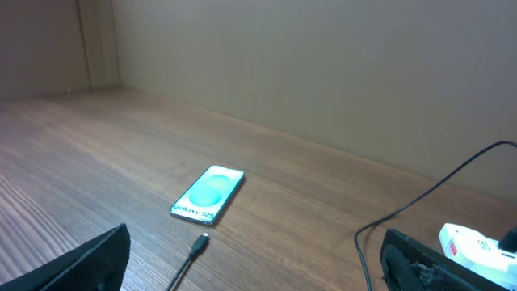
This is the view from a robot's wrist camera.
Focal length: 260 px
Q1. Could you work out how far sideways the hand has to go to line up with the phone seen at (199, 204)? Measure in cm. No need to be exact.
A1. 8 cm left

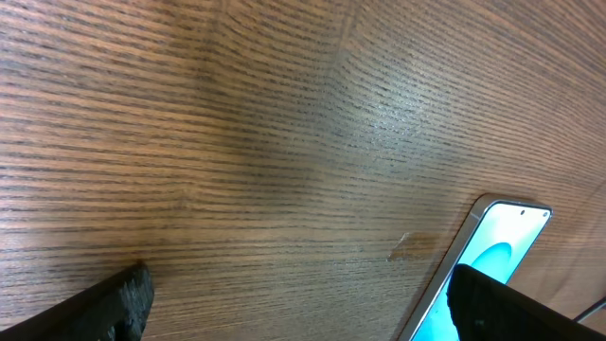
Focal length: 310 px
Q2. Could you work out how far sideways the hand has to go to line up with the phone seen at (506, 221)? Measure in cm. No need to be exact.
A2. 11 cm right

